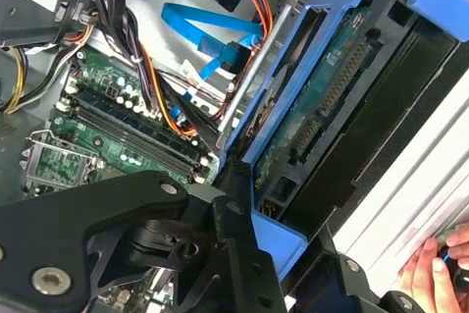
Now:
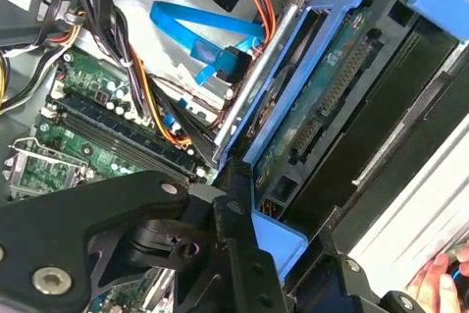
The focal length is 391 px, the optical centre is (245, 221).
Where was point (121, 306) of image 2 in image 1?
[129, 291]
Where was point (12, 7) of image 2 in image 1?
[37, 8]
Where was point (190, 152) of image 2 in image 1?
[195, 143]
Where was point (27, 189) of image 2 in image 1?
[42, 179]
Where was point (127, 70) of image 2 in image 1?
[136, 66]
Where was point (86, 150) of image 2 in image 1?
[97, 142]
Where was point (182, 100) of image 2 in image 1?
[187, 94]
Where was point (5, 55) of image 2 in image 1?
[25, 53]
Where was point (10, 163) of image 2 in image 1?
[27, 154]
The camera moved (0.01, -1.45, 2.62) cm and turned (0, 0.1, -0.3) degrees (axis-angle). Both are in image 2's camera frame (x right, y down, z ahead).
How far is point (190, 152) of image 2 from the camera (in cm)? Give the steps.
In image 1: (195, 143)
Lens distortion: small
With the camera's turn undone = (195, 143) rotated by (0, -0.1, 0.3) degrees = (195, 143)
Shift in y = 143 - 152 = -9 px, too small to triangulate
Estimated depth ≈ 36.8 cm
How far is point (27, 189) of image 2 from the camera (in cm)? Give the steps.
In image 1: (42, 179)
Lens distortion: small
With the camera's turn undone = (42, 179) rotated by (0, -0.1, 0.3) degrees = (41, 178)
Shift in x = 41 - 27 = 14 px
Pixels from centre = 41 - 245 = -204 px
Depth = (focal length * move right - pixels from centre * move ahead) / shift = (391 * 0.01 - (-204) * 2.62) / 14 = (3.91 - (-534.48)) / 14 = 538.39 / 14 = 38.5 cm
